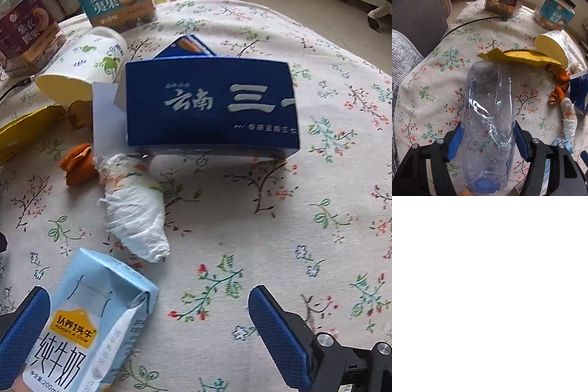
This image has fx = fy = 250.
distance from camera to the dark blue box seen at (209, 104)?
approx. 13.7 cm
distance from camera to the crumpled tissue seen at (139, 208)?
approx. 14.7 cm
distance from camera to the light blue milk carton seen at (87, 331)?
approx. 11.9 cm
